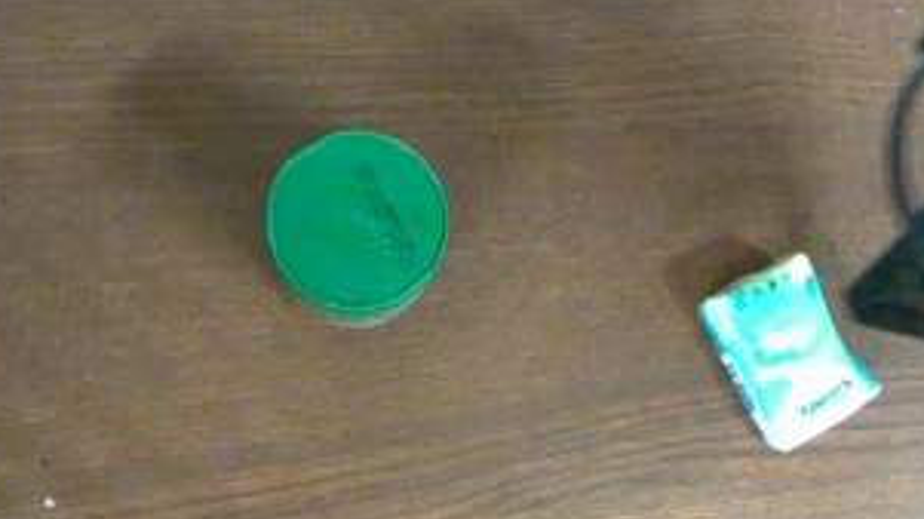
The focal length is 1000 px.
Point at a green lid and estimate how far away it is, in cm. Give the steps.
Pixel: (357, 210)
Endpoints: (357, 133), (357, 320)
Apparent size = 320 − 133 = 187 px
True size ≈ 6.9 cm
Distance from the camera = focal length × true size / apparent size = 1000 × 6.9 / 187 = 36.9 cm
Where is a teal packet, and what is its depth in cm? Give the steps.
Pixel: (802, 379)
Endpoints: (746, 277), (831, 426)
Apparent size = √((831 − 746)² + (426 − 277)²) = 172 px
True size ≈ 8.0 cm
Distance from the camera = focal length × true size / apparent size = 1000 × 8.0 / 172 = 46.5 cm
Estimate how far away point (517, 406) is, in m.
0.45
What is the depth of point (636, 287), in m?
0.47
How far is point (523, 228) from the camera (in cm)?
46.0
